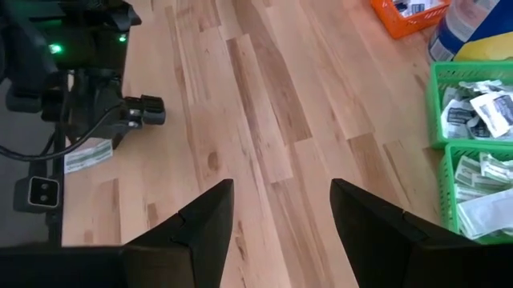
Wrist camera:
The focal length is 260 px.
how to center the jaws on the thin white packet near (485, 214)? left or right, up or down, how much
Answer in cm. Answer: right by 23.0 cm / down by 11.3 cm
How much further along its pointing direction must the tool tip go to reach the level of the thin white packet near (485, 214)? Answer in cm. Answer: 13.5 cm
